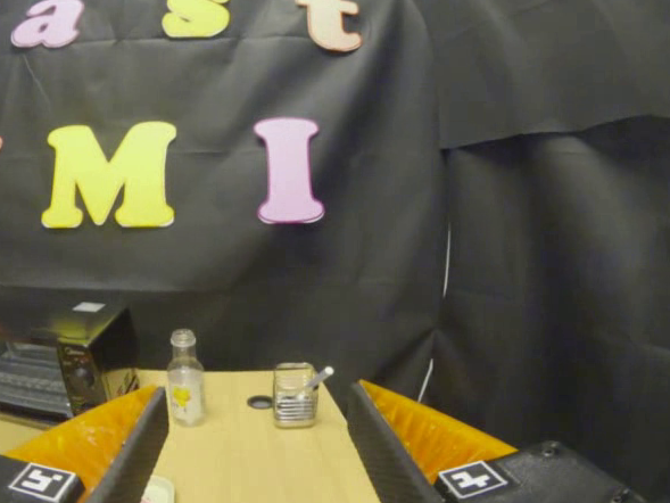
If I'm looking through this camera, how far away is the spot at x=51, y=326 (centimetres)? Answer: 44.5
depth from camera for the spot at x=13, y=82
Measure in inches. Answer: 23.1
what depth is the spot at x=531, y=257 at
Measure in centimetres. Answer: 68.2
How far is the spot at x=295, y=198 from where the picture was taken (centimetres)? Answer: 86.9
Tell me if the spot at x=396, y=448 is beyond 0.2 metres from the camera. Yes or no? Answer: no
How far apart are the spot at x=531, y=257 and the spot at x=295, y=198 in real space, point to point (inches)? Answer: 22.2
